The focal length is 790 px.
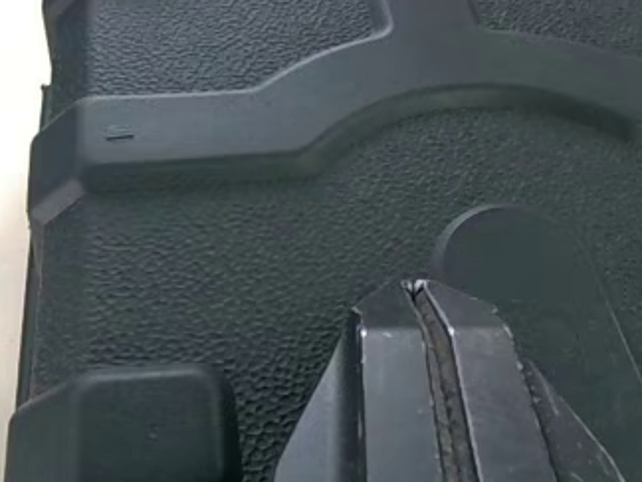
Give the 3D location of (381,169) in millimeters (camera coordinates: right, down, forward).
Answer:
(9, -10, 113)

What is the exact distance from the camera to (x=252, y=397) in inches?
3.63

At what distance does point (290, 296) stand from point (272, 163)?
0.067ft

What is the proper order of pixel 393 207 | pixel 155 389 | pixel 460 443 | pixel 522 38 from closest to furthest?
pixel 460 443 < pixel 155 389 < pixel 393 207 < pixel 522 38

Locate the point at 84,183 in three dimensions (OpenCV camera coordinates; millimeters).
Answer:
(-32, -8, 107)

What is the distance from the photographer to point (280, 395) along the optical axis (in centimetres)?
9.2

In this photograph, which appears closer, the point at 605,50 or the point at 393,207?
the point at 393,207

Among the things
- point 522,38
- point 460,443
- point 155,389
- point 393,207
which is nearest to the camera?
point 460,443

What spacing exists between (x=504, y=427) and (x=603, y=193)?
6.1 centimetres

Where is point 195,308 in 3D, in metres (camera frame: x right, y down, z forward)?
(-0.016, 0.008, 0.099)

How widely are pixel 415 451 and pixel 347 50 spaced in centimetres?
7.9

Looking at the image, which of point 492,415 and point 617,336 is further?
point 617,336

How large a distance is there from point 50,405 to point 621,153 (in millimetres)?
90

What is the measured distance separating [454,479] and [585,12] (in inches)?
4.07

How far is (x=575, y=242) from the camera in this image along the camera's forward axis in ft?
0.354

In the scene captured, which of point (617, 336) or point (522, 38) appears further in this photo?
point (522, 38)

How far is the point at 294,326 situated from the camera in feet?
0.320

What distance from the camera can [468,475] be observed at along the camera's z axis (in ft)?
0.201

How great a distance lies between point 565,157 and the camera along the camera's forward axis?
0.390ft

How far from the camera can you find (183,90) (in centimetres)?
12.0

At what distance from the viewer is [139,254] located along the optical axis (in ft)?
0.336

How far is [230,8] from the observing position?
13.2 cm

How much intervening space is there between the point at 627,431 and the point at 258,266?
5.0 centimetres
